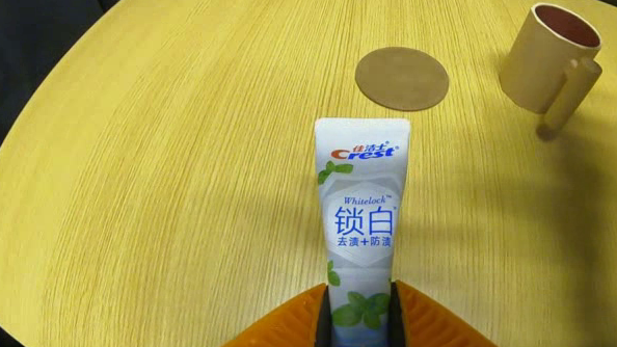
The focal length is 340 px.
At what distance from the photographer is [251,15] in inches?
14.39

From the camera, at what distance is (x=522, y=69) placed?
0.794 ft

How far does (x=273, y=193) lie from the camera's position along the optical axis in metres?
0.243

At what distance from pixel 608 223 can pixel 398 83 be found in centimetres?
24.9

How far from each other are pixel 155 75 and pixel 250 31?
4.75 inches

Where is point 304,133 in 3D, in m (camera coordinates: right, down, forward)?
(-0.003, -0.036, 0.265)

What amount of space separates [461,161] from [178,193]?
0.228 m

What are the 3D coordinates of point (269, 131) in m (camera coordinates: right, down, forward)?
(-0.033, -0.039, 0.269)

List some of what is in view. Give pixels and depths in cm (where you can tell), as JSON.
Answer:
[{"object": "toothpaste", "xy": [360, 211], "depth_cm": 12.1}, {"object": "cup", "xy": [547, 57]}, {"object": "tabletop", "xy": [151, 190], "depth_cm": 25.3}]

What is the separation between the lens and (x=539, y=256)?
199mm

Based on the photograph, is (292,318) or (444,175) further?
(444,175)

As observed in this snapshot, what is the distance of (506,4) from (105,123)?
1.849 ft

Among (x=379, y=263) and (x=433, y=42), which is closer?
(x=379, y=263)

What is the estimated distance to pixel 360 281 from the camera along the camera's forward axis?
0.119m

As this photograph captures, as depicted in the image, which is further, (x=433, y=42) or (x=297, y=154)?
(x=433, y=42)

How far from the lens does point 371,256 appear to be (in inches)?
4.70

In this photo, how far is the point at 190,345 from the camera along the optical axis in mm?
188

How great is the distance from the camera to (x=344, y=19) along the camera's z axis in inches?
13.86
